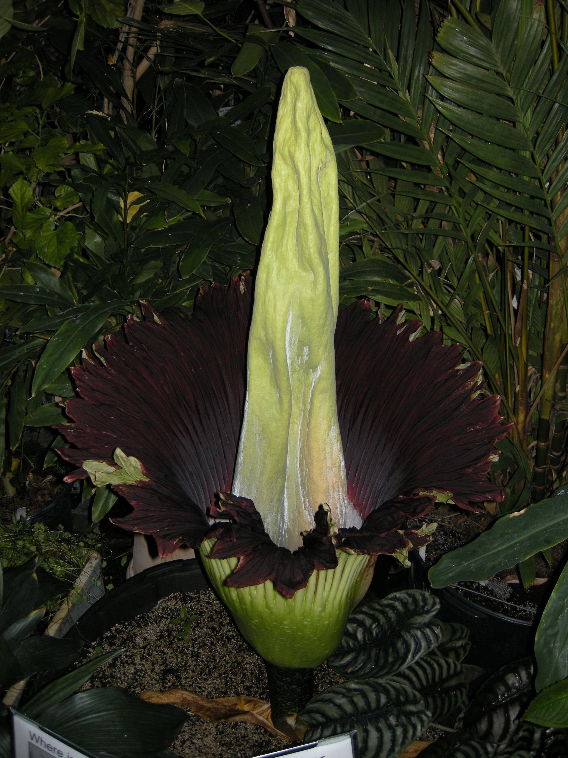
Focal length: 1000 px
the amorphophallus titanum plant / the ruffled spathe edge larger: amorphophallus titanum plant
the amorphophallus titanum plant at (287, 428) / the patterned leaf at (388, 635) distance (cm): 75
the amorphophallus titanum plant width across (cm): 95
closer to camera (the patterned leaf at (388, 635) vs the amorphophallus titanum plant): amorphophallus titanum plant
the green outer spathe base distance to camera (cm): 207
